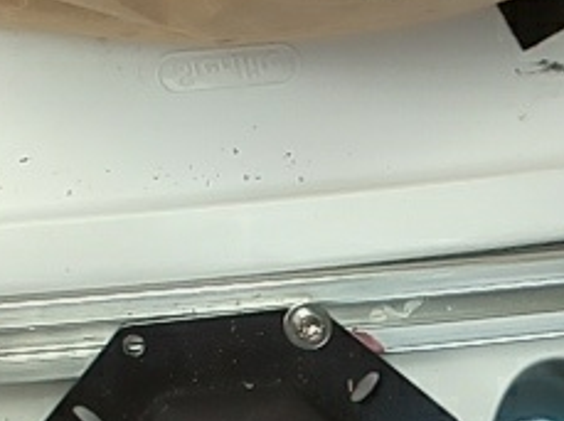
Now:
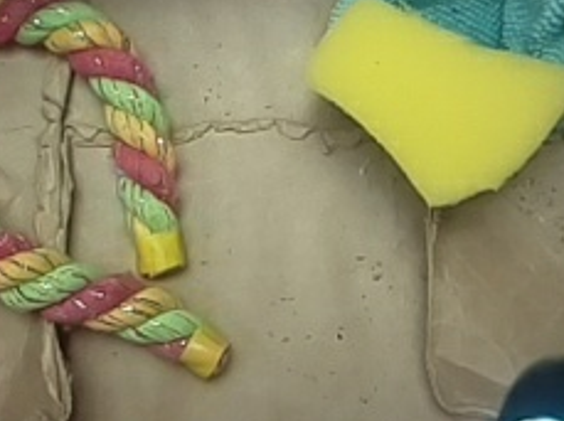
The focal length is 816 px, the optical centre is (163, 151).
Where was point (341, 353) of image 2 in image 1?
out of view
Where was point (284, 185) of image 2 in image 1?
out of view
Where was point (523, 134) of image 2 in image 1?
out of view
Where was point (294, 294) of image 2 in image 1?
out of view
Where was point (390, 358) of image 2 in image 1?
out of view
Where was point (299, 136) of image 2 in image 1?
out of view
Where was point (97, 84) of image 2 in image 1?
out of view
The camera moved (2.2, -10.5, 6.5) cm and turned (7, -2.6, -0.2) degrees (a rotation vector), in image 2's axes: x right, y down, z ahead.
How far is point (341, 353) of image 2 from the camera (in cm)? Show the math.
Match in image 1: out of view, so can't triangulate
Depth by eye ≈ 23.0 cm
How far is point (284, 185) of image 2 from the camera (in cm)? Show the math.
Match in image 1: out of view, so can't triangulate
Depth by eye ≈ 23.8 cm
